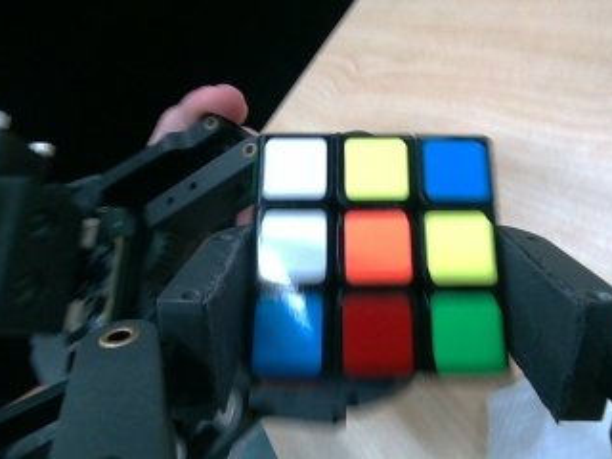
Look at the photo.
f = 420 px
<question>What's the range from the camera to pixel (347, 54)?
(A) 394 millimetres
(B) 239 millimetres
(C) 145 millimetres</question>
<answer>(A)</answer>
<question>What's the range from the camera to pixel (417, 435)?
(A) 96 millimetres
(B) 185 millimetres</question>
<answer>(B)</answer>
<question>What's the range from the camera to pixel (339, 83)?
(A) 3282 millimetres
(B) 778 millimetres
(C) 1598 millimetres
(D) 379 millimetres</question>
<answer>(D)</answer>
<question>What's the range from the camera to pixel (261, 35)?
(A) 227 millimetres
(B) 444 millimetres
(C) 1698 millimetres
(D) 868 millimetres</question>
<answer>(D)</answer>
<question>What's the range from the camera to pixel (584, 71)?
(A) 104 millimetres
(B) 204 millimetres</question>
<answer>(B)</answer>
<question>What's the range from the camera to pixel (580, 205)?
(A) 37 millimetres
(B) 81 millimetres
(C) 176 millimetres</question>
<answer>(C)</answer>
